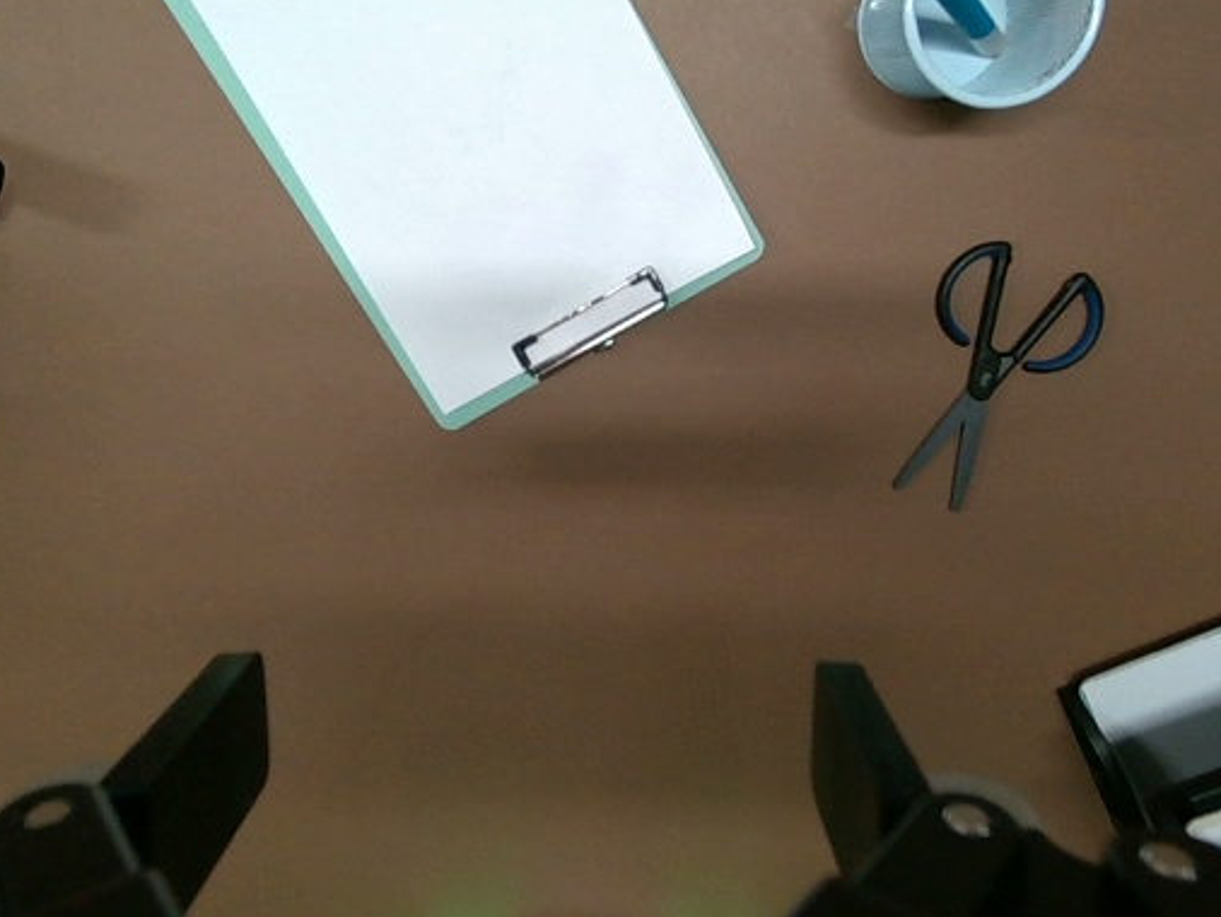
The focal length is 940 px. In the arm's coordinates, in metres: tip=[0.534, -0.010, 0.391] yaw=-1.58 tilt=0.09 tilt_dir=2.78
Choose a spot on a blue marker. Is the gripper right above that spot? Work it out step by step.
Blue marker: at (956, 1)
Going straight down, the gripper lands at: (603, 315)
Offset right in the image: about 0.169 m
Offset up in the image: about 0.162 m
Image right, in the arm's axes = (cos(yaw), sin(yaw)) = (cos(-1.58), sin(-1.58)) = (-0.009, -1.000)
Image up, in the arm's axes = (-sin(yaw), cos(yaw)) = (1.000, -0.009)
Move = offset right * image right + offset up * image up = 0.169 * (-0.009, -1.000) + 0.162 * (1.000, -0.009) = (0.160, -0.170) m
Target = tip + move = (0.534, -0.010) + (0.160, -0.170) = (0.694, -0.180) m
Distance to move = sqrt(0.160^2 + (-0.170)^2) = 0.233 m
Lined up (within 0.02 m)? 0.233 >= 0.02, so no
